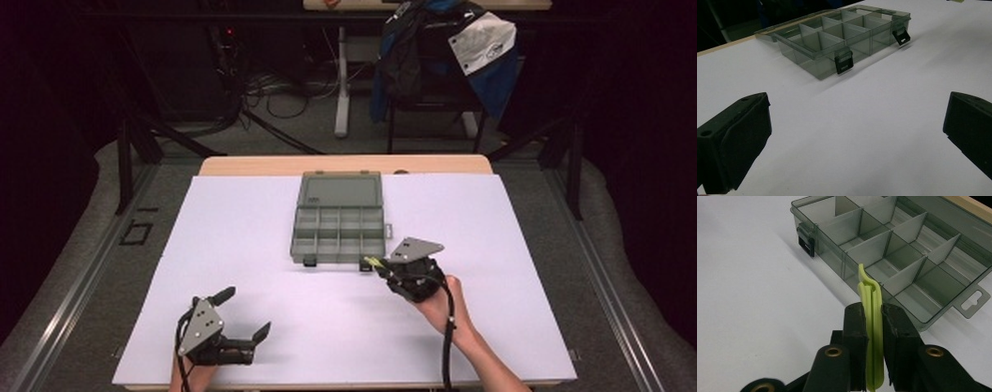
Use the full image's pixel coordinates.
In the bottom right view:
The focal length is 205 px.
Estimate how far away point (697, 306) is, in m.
0.191
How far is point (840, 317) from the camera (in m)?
0.200
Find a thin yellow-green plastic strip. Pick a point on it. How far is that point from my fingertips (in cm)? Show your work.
Where the fingertips would meet: pixel (871, 320), depth ≈ 11.2 cm
Thin yellow-green plastic strip: pixel (873, 332), depth ≈ 8.9 cm
Forward = object depth − fingertip depth = 8.9 − 11.2 = -2.3 cm
Right of the fingertips ≈ -0.1 cm
Down from the fingertips ≈ 0.4 cm
Straight-line distance = √(forward² + right² + down²) = √((-2.3)² + (-0.1)² + 0.4²) = 2.3 cm
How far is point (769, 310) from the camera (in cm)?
19.7
